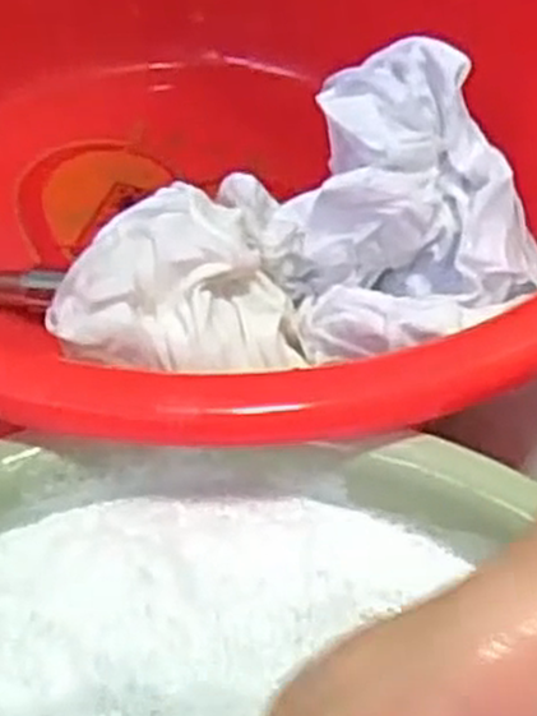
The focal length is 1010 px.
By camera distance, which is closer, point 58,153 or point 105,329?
point 105,329

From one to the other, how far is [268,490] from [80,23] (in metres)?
0.43

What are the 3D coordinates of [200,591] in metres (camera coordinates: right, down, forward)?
(-0.025, 0.084, 0.372)

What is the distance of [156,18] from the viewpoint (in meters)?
0.70

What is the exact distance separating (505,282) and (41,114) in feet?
1.25

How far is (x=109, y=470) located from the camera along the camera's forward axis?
0.38 m

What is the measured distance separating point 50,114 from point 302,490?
424 millimetres

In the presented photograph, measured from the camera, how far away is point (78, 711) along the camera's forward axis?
34.3 cm

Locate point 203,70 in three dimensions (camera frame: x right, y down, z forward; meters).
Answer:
(-0.048, -0.210, 0.726)

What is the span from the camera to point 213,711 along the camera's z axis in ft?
1.16

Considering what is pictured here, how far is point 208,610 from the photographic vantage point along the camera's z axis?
36.9cm

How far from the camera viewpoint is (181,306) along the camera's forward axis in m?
0.44

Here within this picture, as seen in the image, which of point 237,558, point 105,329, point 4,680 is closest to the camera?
point 4,680

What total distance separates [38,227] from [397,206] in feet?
0.82

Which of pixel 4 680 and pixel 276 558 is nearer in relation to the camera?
pixel 4 680

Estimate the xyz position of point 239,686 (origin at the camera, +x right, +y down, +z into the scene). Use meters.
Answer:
(-0.011, 0.113, 0.359)

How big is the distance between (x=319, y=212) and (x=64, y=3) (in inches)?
12.25

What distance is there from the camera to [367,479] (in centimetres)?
39.3

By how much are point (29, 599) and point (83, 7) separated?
468 millimetres

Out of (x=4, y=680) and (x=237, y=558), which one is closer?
(x=4, y=680)

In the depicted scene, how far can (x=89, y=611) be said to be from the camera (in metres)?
0.36

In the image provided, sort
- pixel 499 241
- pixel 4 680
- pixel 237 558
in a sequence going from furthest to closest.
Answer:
pixel 499 241
pixel 237 558
pixel 4 680

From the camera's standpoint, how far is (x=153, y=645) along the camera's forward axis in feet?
1.18
